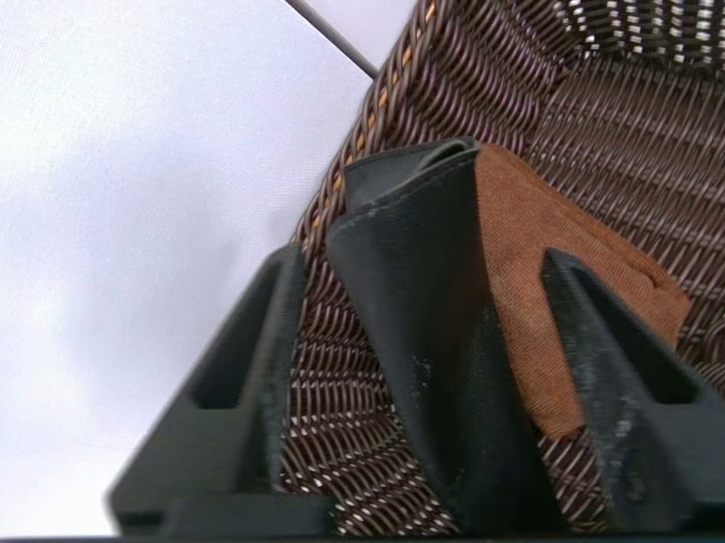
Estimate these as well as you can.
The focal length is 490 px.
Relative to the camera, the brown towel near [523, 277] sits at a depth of 7 inches.
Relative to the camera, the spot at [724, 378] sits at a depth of 7 inches.
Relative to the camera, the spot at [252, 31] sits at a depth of 7 inches.
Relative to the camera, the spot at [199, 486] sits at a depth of 3 inches.
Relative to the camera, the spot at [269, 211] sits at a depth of 8 inches.
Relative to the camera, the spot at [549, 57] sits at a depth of 10 inches.
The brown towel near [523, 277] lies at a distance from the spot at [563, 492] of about 5 inches.
